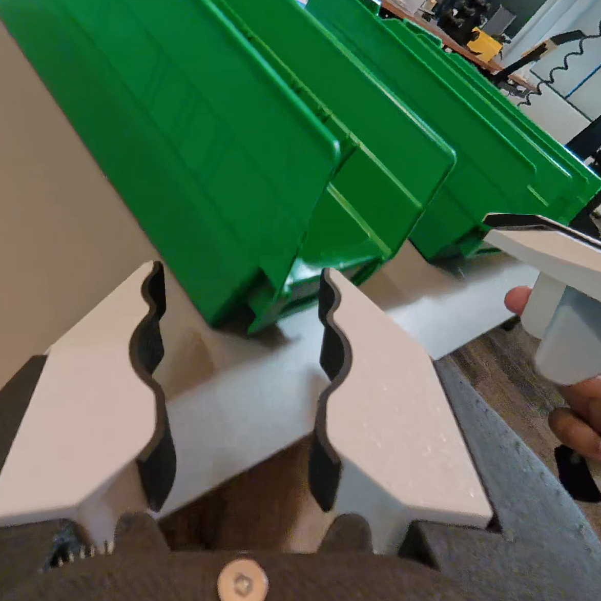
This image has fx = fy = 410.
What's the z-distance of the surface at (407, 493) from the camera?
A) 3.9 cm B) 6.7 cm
B
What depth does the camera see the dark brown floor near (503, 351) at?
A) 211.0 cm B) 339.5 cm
A
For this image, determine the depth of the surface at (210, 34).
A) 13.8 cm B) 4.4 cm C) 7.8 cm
A
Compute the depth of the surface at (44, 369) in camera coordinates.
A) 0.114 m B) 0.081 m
B
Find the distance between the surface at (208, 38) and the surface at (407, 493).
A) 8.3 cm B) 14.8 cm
B
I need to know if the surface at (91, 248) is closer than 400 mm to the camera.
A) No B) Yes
B
